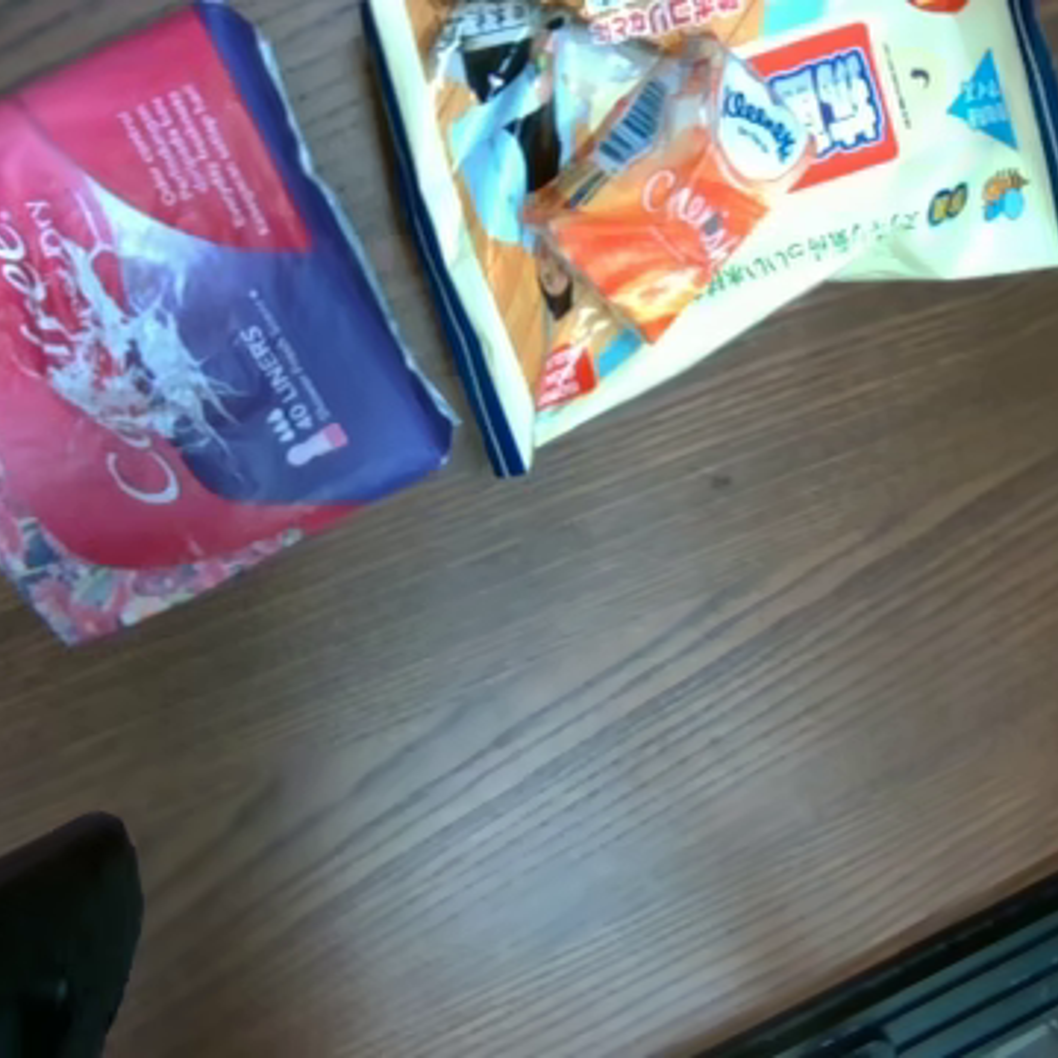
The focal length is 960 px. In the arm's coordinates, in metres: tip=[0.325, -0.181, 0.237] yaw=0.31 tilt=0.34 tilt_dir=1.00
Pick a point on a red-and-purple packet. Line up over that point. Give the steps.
Red-and-purple packet: pixel (119, 351)
Where the gripper would land: (427, 462)
Offset right in the image ≈ -0.079 m
Offset up in the image ≈ 0.041 m
Image right, in the arm's axes = (cos(yaw), sin(yaw)) = (cos(0.31), sin(0.31)) = (0.952, 0.305)
Image up, in the arm's axes = (-sin(yaw), cos(yaw)) = (-0.305, 0.952)
Move = offset right × image right + offset up × image up = -0.079 × (0.952, 0.305) + 0.041 × (-0.305, 0.952) = (-0.088, 0.015) m
New position = tip + move = (0.325, -0.181) + (-0.088, 0.015) = (0.237, -0.166) m
Distance to move = √((-0.088)² + 0.015²) = 0.089 m
Lined up before moving (within 0.02 m)? 0.089 ≥ 0.02, so no
